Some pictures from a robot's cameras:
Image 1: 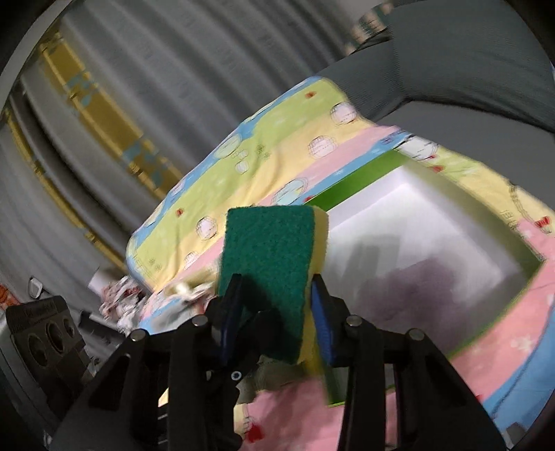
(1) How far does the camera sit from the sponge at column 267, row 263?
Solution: Looks like 11.3 centimeters.
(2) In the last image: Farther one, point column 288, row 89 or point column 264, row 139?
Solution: Point column 288, row 89 sits farther back.
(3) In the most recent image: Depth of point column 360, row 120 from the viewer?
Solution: Point column 360, row 120 sits about 54.2 centimeters away.
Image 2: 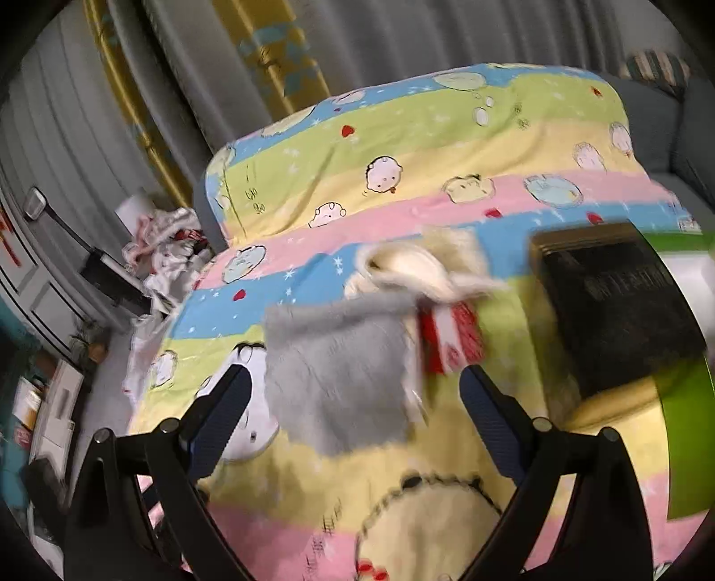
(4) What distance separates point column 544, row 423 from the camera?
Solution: The camera is 6.4 centimeters from point column 544, row 423.
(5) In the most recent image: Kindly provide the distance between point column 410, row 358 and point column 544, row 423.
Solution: Around 13.3 centimeters, point to point.
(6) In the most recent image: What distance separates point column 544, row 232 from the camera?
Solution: Maybe 18.2 centimeters.
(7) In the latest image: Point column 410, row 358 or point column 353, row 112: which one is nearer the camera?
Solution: Point column 410, row 358.
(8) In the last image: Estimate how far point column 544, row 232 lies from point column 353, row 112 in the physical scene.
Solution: Looks like 42.3 centimeters.
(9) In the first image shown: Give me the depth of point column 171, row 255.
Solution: 69.3 centimeters, roughly.
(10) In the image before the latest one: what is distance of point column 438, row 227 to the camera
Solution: Maybe 21.9 centimeters.
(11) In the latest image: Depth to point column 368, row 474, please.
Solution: I'd say 19.1 centimeters.
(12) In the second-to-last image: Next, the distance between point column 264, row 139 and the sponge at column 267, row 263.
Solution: Roughly 55.9 centimeters in a straight line.
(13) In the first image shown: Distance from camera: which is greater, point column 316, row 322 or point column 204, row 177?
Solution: It would be point column 204, row 177.
